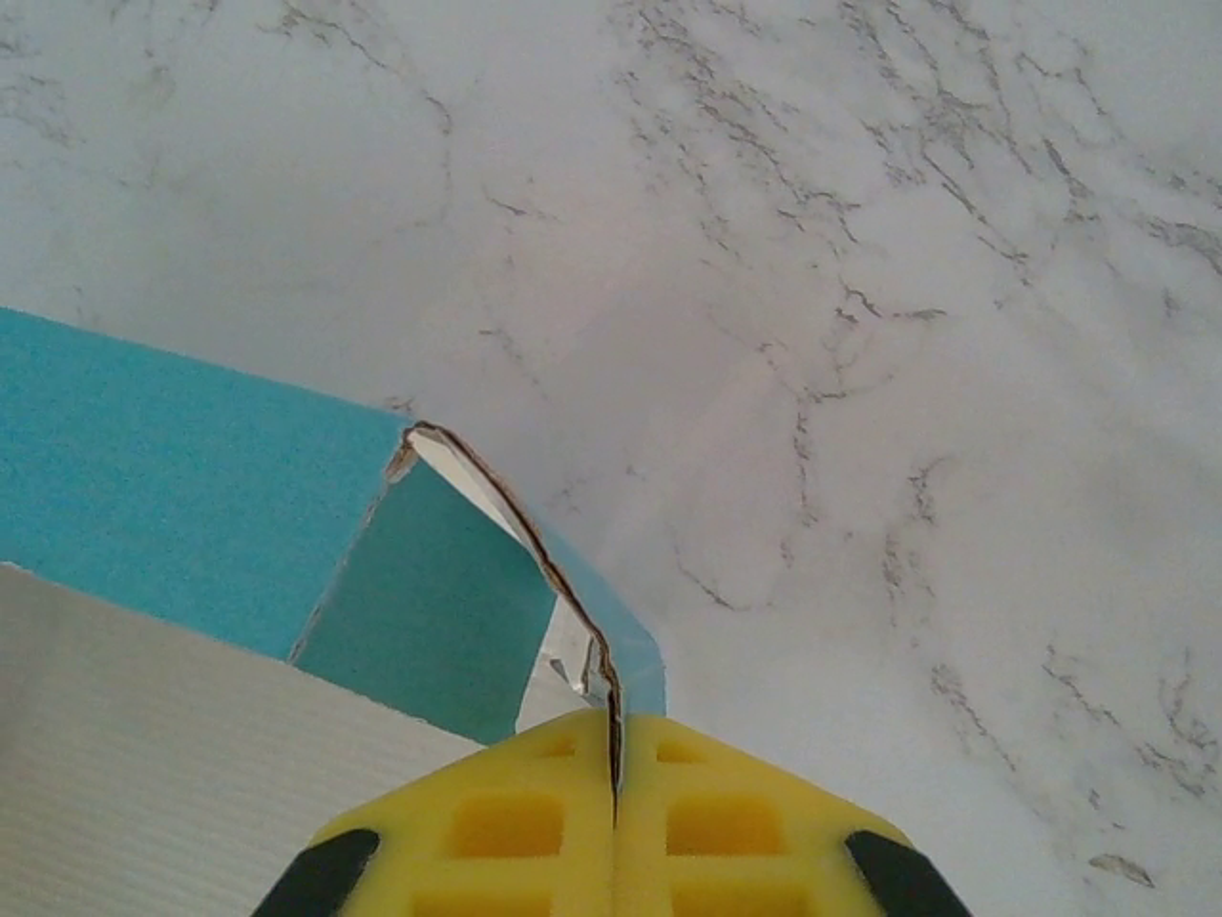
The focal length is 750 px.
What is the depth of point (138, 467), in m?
0.077
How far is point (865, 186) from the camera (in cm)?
21.8
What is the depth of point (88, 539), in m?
0.074
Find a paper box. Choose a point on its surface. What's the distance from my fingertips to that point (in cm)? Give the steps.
Where the fingertips would meet: at (615, 755), depth ≈ 9.3 cm
Paper box: at (270, 516), depth ≈ 7.3 cm
Forward = object depth - fingertip depth = 7.3 - 9.3 = -2.0 cm
Right of the fingertips ≈ -3.4 cm
Down from the fingertips ≈ -3.1 cm
Distance = sqrt(forward^2 + right^2 + down^2) = sqrt((-2.0)^2 + (-3.4)^2 + (-3.1)^2) = 5.0 cm
